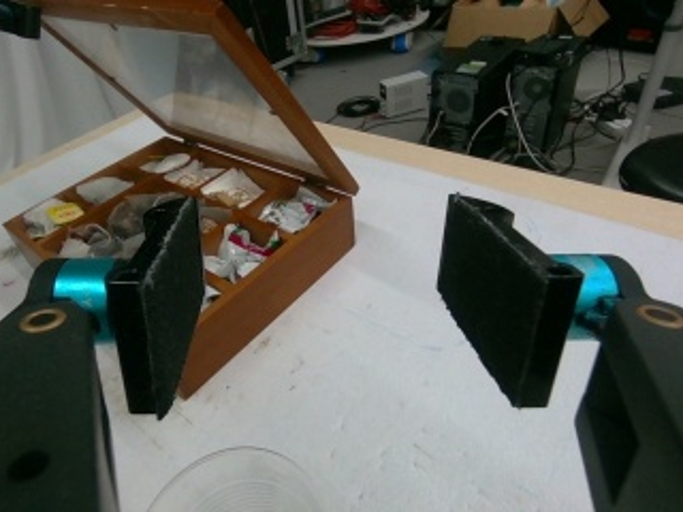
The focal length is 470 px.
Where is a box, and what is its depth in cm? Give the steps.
Location: (485, 22)
Edge pixels: (449, 24), (602, 24)
Span in pixels = 602 − 449 = 153 px
Physical span ≈ 70.1 cm
Distance from the camera = focal length × physical span / span in pixels = 470 × 70.1 / 153 = 215.3 cm
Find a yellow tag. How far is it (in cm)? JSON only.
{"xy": [65, 212], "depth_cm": 42.8}
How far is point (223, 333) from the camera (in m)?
0.315
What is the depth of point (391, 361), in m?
0.312
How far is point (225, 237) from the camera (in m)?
0.366
